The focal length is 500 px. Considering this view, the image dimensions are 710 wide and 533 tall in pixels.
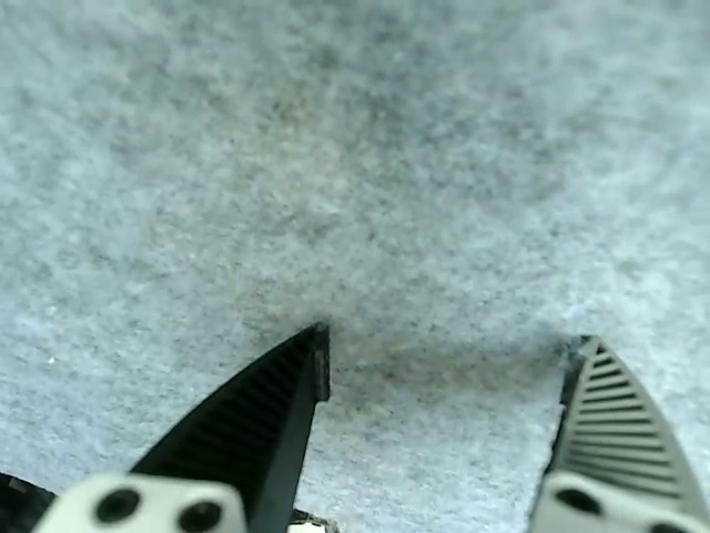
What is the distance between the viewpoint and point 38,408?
19.1 cm

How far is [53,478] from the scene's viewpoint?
9.94 inches

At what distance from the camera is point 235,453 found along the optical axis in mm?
86

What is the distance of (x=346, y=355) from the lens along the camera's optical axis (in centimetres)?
12.7

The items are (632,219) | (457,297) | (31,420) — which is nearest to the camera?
(632,219)

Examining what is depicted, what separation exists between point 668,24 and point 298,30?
4.5 centimetres

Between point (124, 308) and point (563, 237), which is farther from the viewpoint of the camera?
point (124, 308)

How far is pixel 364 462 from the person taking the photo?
0.182 m

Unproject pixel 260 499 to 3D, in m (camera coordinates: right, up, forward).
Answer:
(-0.015, -0.036, 0.078)

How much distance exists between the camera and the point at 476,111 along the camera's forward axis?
7.1 centimetres

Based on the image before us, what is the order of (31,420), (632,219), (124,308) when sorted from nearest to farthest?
1. (632,219)
2. (124,308)
3. (31,420)

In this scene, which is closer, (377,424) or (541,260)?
(541,260)

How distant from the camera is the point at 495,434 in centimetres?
14.8

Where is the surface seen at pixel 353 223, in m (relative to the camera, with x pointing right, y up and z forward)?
(0.000, 0.008, 0.092)

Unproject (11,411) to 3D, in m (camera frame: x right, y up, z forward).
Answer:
(-0.136, -0.058, 0.199)

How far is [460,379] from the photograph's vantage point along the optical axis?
0.127 m

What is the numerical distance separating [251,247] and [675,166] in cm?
7.3

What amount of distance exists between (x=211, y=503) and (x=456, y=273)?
0.189ft

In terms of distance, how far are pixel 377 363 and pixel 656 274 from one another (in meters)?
0.066

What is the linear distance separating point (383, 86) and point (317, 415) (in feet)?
0.377

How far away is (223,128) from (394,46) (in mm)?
30

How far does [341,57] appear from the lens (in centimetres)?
6.8

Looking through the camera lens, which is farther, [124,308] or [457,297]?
[124,308]
